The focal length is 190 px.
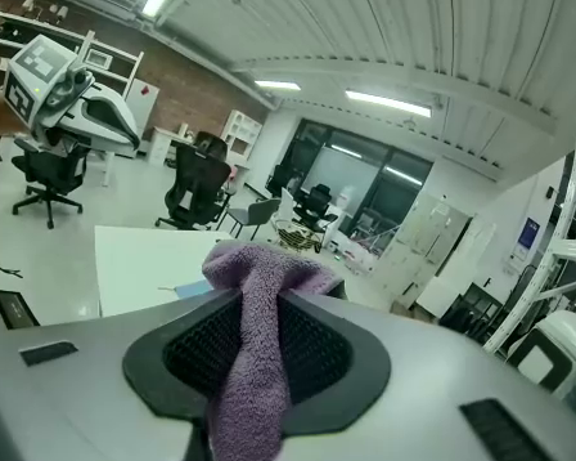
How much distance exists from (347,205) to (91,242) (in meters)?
3.97

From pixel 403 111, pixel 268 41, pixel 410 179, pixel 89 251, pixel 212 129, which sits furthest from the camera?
pixel 212 129

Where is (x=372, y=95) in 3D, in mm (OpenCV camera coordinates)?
(1148, -1671, 2079)

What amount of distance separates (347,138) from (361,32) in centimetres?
289.0

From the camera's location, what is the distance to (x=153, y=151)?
3.20 m

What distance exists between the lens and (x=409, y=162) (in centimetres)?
357.6

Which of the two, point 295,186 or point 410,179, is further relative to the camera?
point 295,186

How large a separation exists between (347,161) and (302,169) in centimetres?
119.9

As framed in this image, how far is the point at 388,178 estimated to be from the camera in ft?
12.60

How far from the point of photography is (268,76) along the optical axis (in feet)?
11.12

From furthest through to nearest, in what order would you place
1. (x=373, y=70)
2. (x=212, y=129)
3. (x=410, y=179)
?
1. (x=212, y=129)
2. (x=410, y=179)
3. (x=373, y=70)

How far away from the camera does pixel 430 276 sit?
9.357 feet

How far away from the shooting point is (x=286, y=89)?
12.847ft

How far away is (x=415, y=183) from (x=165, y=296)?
4.34 meters

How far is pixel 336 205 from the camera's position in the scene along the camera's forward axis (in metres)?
4.02

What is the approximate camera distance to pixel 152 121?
3119 mm

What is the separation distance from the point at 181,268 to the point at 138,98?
12.487 ft

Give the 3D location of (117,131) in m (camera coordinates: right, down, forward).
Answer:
(-0.211, -0.116, 0.167)

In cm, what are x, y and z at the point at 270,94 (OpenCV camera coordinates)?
(-39.1, -366.4, 447.8)

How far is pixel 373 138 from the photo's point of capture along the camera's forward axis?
3.73m

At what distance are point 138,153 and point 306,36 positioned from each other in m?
3.96

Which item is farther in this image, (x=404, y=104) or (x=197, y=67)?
(x=197, y=67)
